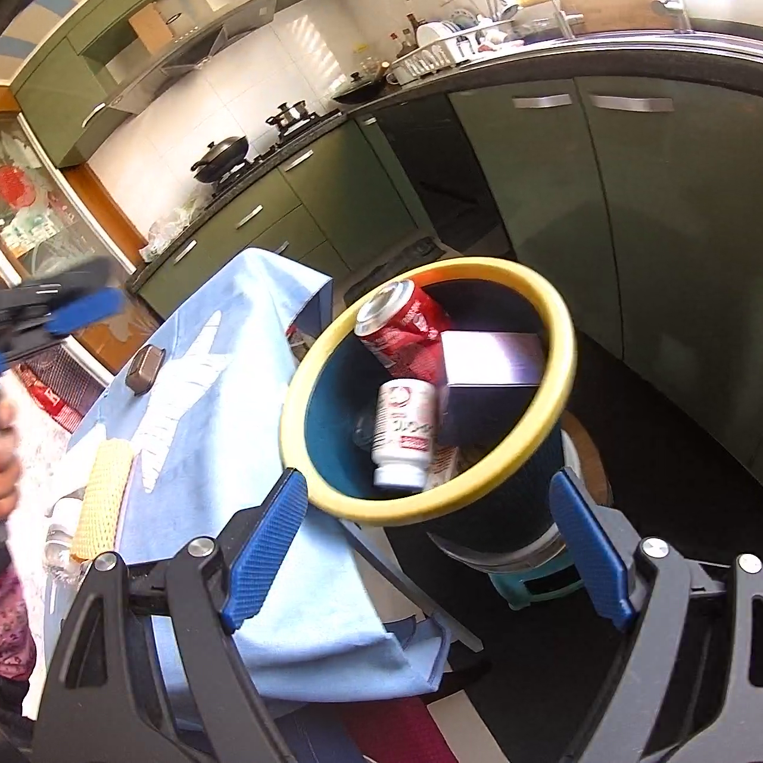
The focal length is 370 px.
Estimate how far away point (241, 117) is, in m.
1.410
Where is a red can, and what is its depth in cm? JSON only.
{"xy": [402, 329], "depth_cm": 29.2}
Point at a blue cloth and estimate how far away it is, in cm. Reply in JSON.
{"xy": [205, 418], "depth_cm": 24.9}
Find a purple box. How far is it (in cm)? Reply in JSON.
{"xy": [491, 370], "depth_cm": 24.4}
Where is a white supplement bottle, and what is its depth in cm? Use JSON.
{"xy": [406, 433], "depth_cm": 27.1}
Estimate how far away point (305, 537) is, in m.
0.196
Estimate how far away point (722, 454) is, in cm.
59.6
